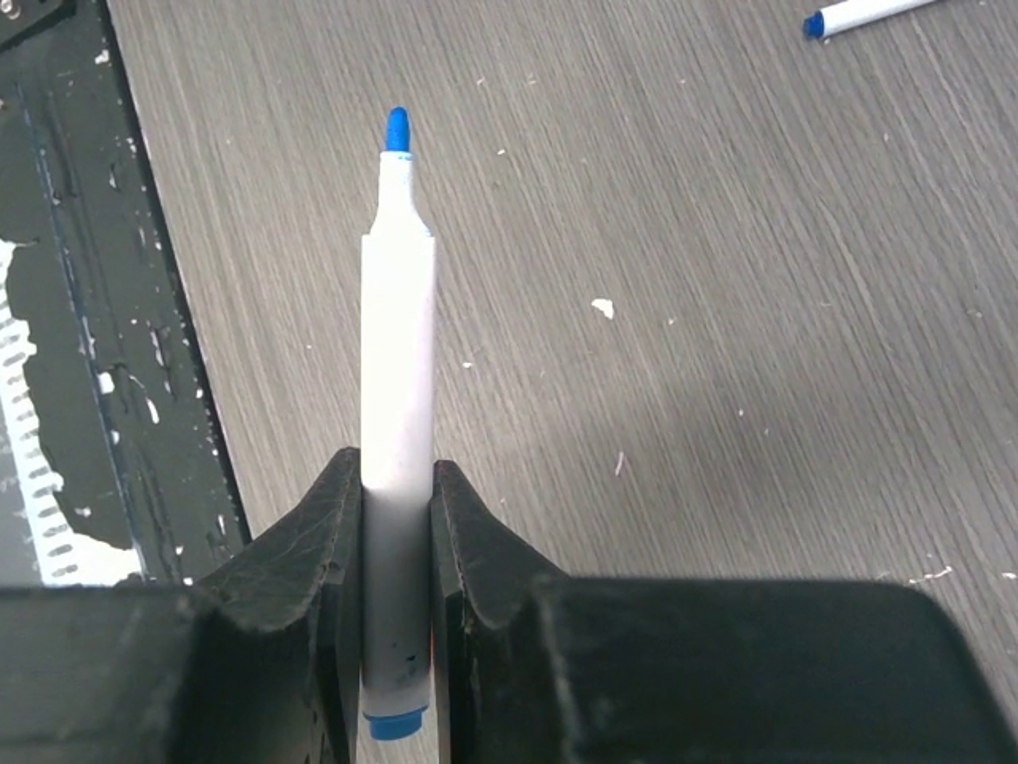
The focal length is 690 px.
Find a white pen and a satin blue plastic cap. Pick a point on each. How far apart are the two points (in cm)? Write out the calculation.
White pen: pixel (398, 242), depth ≈ 11.0 cm
Satin blue plastic cap: pixel (388, 728), depth ≈ 11.7 cm
Gap across the image ≈ 8.1 cm
Depth gap = 11.7 - 11.0 = 0.7 cm
Total distance = √(gap across the image² + depth gap²) = √(8.1² + 0.7²) = 8.1 cm
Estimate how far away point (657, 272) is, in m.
0.28
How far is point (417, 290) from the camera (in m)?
0.11
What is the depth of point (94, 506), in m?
0.36
